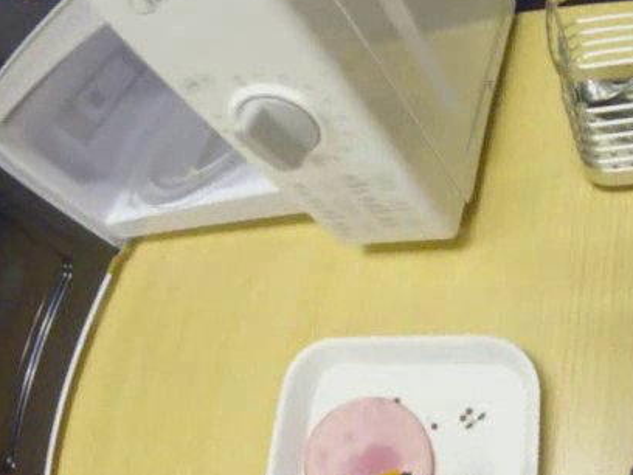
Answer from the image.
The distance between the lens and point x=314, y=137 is 215 millimetres.
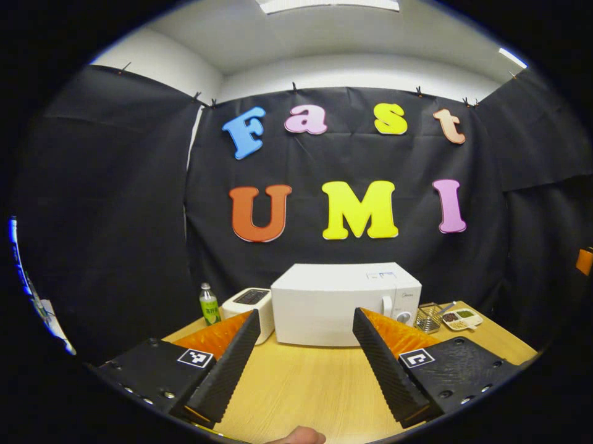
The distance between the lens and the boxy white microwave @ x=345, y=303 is 455 millimetres.
